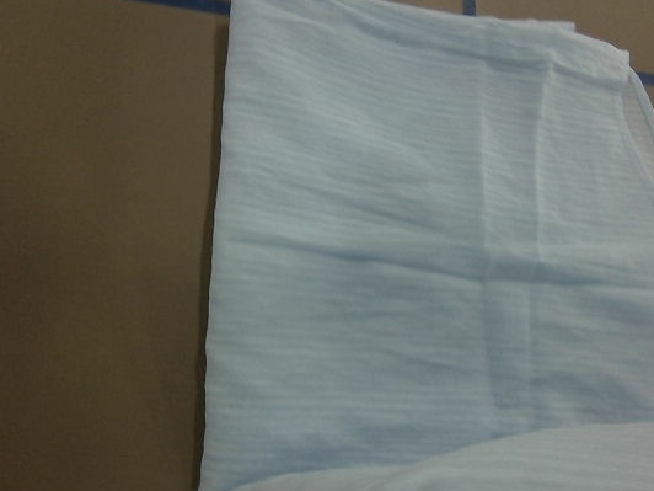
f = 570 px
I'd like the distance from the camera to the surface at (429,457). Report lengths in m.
0.348 meters.
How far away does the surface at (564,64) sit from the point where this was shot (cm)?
41.1 centimeters.
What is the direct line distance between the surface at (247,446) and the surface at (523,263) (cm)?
21.3 centimeters.
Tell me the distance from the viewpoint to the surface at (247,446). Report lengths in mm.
328 millimeters.
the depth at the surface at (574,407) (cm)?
37.6 centimeters.
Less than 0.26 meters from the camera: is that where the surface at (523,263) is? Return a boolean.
False
